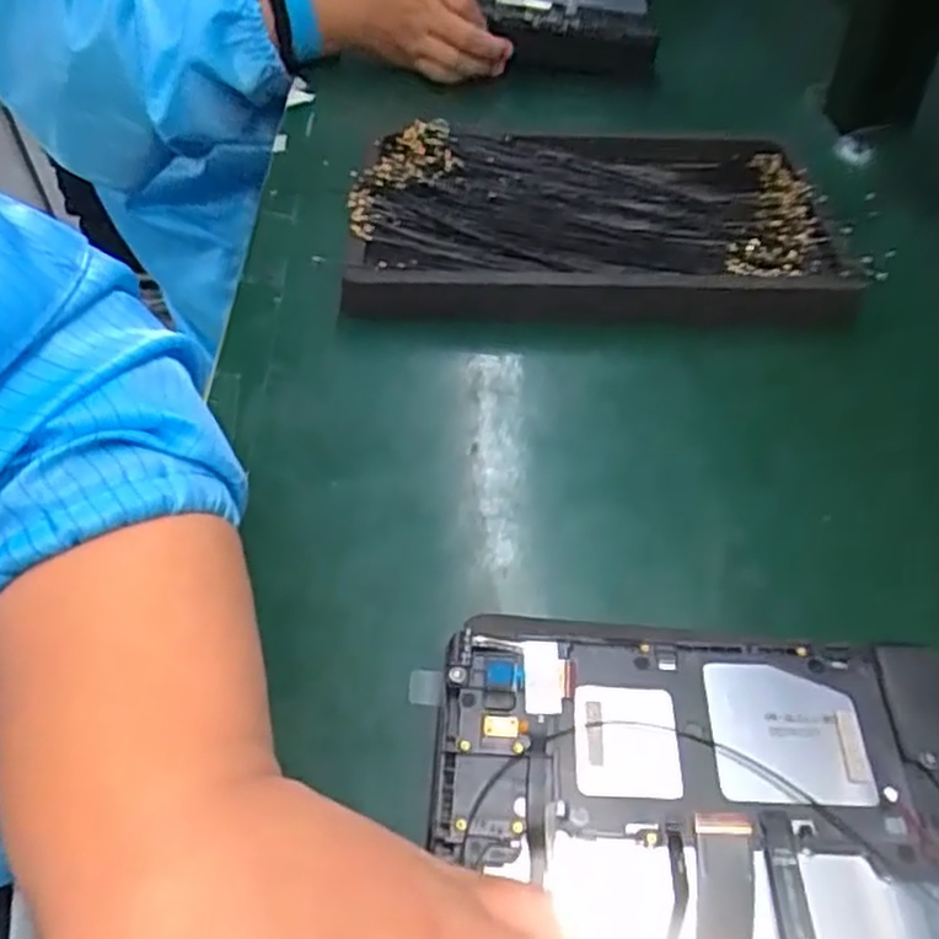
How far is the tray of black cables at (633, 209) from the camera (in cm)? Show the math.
Endpoints: (346, 264), (864, 274)
Physical span ~ 26.9 cm
Span in the image = sqrt((864 - 346)**2 + (274 - 264)**2) = 518 px
Focal length ~ 840 px
Depth = focal length * physical span / span in the image = 840 * 26.9 / 518 = 43.6 cm
